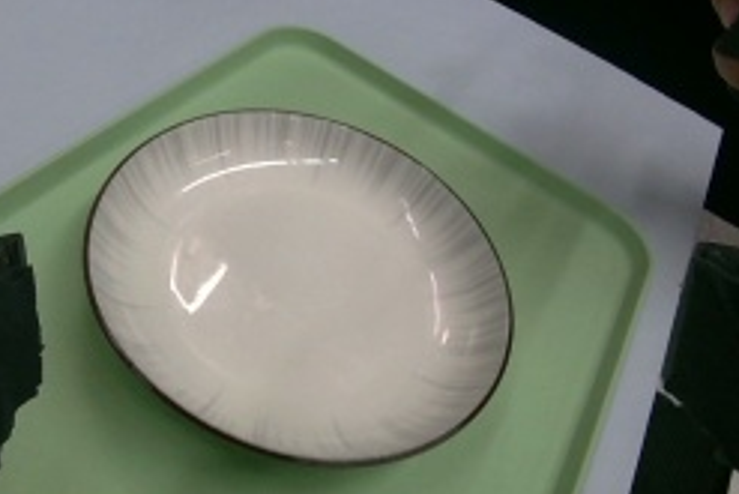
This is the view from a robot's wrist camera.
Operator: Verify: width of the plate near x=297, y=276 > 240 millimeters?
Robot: no
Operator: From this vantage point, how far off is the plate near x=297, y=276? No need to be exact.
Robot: 297 millimeters
